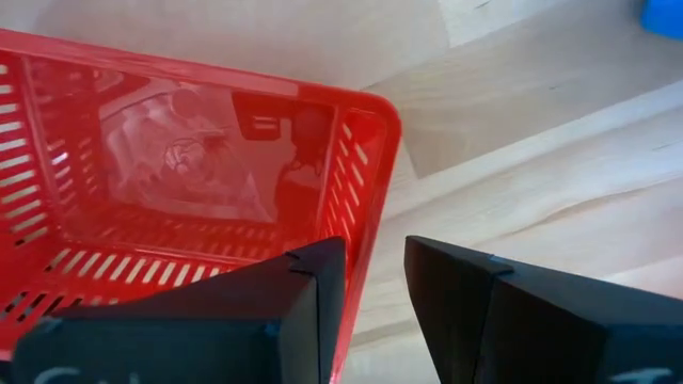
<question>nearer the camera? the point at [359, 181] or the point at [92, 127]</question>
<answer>the point at [359, 181]</answer>
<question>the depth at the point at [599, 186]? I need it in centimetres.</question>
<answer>approximately 16.0 centimetres</answer>
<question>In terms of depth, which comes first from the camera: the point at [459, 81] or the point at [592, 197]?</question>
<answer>the point at [459, 81]</answer>
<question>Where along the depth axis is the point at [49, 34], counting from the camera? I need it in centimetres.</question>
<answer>approximately 12.7 centimetres</answer>
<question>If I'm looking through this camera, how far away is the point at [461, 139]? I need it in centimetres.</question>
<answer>approximately 14.8 centimetres</answer>
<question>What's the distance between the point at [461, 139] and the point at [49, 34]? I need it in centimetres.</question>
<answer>approximately 16.5 centimetres</answer>
